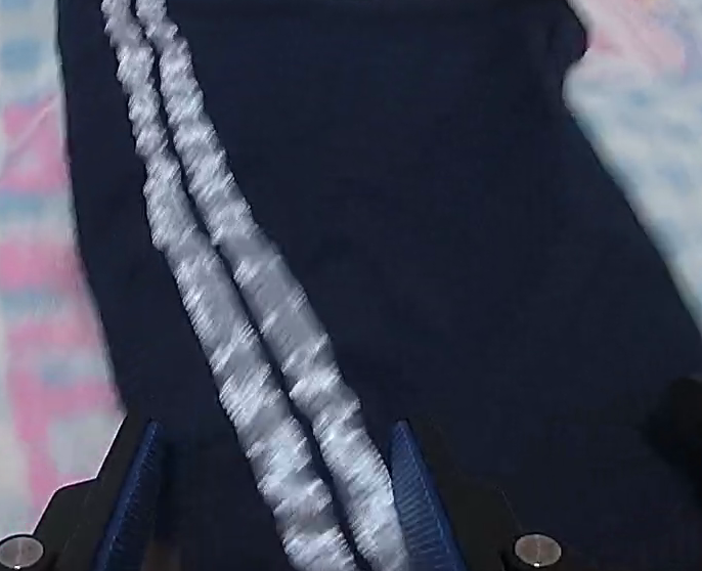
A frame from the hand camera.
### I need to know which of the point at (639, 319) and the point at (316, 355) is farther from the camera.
the point at (639, 319)

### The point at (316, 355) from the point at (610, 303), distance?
9.3 cm

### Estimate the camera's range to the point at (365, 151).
19.4 cm

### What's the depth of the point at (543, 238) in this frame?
18.8 cm

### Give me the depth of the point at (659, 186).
21.9 cm

